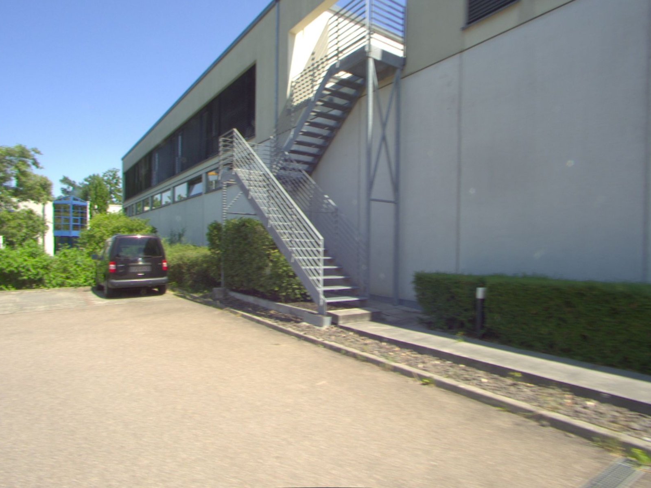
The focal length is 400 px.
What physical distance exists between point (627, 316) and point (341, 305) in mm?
5046

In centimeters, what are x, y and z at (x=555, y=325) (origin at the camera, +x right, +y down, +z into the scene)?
(287, 98, 498)

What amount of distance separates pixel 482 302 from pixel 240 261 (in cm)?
609

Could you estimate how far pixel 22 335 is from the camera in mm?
6926

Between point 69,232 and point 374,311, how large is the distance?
59.3 metres

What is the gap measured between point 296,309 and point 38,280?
37.8 feet

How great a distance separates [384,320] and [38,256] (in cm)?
1301

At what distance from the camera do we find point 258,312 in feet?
28.4

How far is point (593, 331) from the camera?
4613 mm

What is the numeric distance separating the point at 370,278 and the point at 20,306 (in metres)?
8.85

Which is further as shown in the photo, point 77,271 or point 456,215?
point 77,271

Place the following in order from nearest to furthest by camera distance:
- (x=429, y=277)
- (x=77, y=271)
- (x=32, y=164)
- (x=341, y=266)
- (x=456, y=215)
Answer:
(x=429, y=277) < (x=456, y=215) < (x=341, y=266) < (x=77, y=271) < (x=32, y=164)

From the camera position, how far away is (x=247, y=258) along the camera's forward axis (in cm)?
962

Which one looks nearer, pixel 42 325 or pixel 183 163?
pixel 42 325

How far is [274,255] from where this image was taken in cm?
892

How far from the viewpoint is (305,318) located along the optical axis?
7393 mm

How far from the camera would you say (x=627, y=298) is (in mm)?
4343

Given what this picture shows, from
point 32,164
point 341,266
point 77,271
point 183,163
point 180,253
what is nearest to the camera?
point 341,266

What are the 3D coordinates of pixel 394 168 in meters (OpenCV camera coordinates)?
(1.54, -1.62, 8.90)

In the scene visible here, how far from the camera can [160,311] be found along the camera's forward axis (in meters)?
9.29

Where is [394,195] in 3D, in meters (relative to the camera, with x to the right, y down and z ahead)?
(1.53, -1.04, 8.92)

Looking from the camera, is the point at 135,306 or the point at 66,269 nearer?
the point at 135,306

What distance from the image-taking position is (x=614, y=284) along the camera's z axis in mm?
4998
